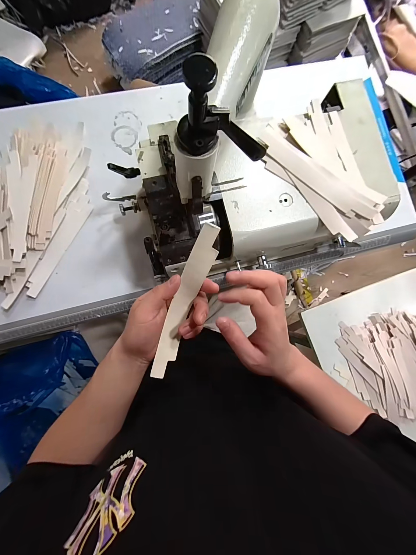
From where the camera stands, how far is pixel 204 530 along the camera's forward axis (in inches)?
11.49

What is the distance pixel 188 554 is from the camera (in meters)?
0.277

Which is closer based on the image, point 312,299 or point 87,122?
point 87,122

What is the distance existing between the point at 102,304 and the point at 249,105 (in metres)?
0.488

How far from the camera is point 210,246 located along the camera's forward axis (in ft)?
0.823

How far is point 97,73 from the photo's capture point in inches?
50.68

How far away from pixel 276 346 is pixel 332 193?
0.298 metres

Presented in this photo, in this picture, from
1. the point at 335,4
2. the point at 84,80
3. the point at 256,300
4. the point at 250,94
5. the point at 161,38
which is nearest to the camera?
the point at 256,300

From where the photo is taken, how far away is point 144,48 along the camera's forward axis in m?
1.054

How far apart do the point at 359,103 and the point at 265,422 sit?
1.956 feet

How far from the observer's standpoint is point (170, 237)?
14.81 inches

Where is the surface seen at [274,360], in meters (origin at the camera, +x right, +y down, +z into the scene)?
(0.081, 0.102, 0.270)

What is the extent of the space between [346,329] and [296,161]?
589 millimetres

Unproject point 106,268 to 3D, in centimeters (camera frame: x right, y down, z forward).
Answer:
(-22.6, -2.0, 49.3)

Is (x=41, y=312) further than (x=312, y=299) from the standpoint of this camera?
No

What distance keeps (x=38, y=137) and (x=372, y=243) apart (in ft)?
2.723

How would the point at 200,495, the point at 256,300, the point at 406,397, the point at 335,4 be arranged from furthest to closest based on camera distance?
the point at 335,4
the point at 406,397
the point at 200,495
the point at 256,300

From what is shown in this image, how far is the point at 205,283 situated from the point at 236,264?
21.2 cm

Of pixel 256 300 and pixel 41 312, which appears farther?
pixel 41 312

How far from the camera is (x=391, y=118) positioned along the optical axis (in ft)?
4.168

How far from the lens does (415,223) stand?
0.547 metres

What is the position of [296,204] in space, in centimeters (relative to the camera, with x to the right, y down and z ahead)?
(16.0, -13.1, 39.8)

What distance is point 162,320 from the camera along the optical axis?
30.0 centimetres
